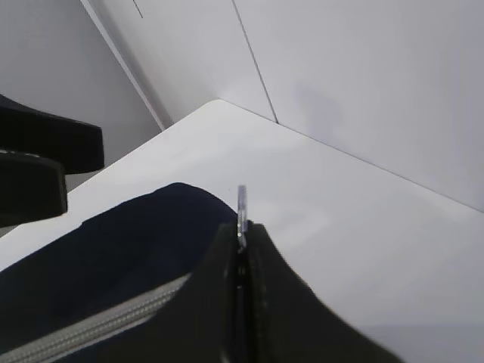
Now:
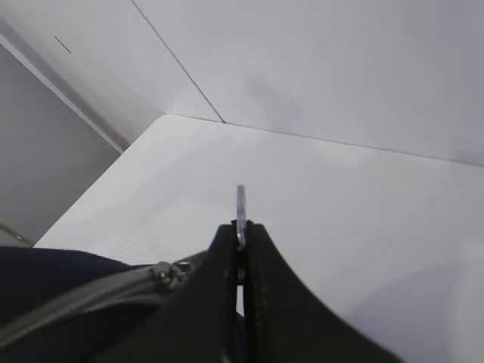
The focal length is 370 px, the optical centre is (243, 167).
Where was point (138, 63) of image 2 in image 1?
[209, 47]
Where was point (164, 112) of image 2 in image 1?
[217, 96]
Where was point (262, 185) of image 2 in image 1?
[305, 190]
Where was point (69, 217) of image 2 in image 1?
[110, 176]
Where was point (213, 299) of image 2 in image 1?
on the gripper
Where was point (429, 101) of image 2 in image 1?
out of view
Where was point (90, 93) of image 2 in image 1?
[149, 64]
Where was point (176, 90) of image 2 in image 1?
[238, 80]
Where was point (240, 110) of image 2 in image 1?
[298, 114]
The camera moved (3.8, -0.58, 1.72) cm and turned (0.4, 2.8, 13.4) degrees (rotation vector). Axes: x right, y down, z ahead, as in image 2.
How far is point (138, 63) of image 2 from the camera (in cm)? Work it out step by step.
Match in image 1: (209, 47)
Lens distortion: small
With the camera's turn undone = (209, 47) rotated by (-0.4, -2.8, -13.4) degrees = (164, 62)
Shift in x = 164 - 138 = 26 px
Pixels from centre = 164 - 243 = -79 px
Depth = (focal length × move right - pixels from centre × move ahead) / shift = (370 × 3.8 - (-79) × 1.72) / 26 = (1406 - (-135.88)) / 26 = 1541.88 / 26 = 59.3 cm
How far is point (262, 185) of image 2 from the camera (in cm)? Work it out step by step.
Match in image 1: (305, 190)
Lens distortion: small
With the camera's turn undone = (305, 190) rotated by (-0.4, -2.8, -13.4) degrees = (291, 180)
Shift in x = 291 - 262 = 29 px
Pixels from centre = 291 - 243 = 48 px
Depth = (focal length × move right - pixels from centre × move ahead) / shift = (370 × 3.8 - 48 × 1.72) / 29 = (1406 - 82.56) / 29 = 1323.44 / 29 = 45.6 cm
